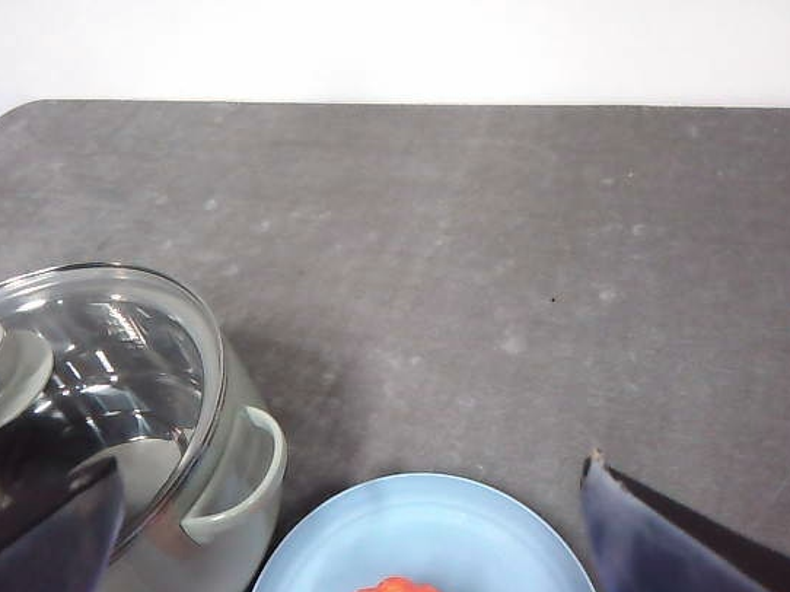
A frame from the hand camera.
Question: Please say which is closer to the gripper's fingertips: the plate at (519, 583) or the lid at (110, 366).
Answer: The plate

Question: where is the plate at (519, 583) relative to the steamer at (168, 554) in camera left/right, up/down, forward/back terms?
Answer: Right by 0.186m, down by 0.038m, forward by 0.066m

